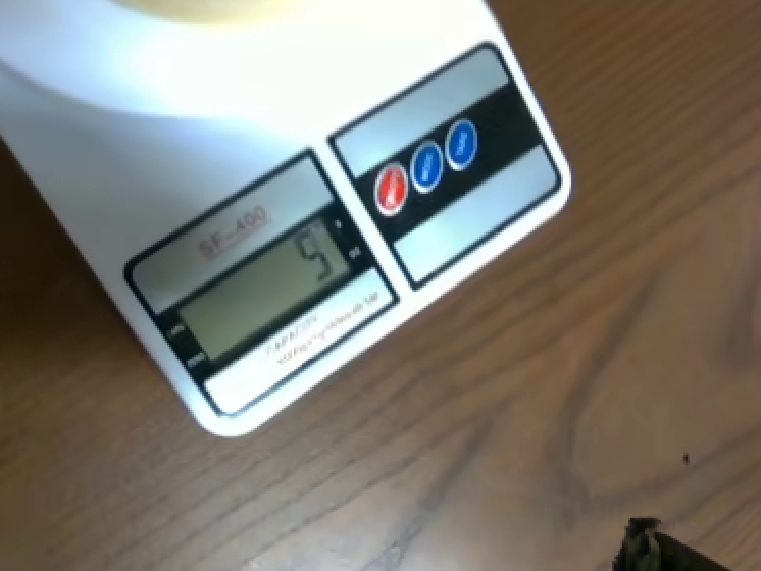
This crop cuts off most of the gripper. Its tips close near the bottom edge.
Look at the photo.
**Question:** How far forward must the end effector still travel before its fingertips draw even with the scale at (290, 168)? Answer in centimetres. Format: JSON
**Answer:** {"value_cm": 13.0}

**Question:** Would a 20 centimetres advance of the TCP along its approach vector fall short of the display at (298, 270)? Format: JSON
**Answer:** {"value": false}

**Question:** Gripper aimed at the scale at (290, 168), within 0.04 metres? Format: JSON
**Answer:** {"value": true}

